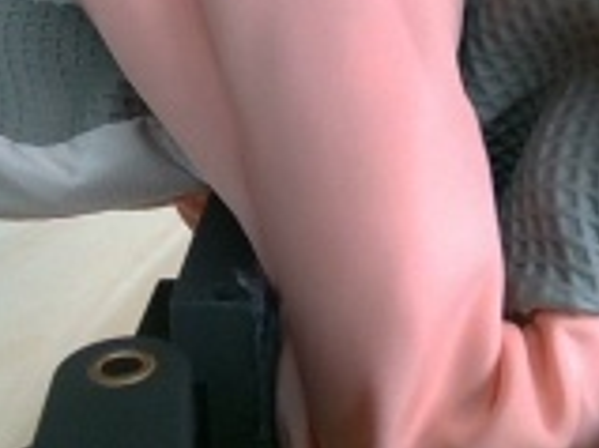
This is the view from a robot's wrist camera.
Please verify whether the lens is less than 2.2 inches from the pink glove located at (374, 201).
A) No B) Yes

A

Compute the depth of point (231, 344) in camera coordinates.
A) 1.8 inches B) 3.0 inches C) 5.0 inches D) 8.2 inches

B

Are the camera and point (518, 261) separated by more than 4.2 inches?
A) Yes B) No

B

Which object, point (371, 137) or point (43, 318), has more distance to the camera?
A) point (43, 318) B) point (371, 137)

A

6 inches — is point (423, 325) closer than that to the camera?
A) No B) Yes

B

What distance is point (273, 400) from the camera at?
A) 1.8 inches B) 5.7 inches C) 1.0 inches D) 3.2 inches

D

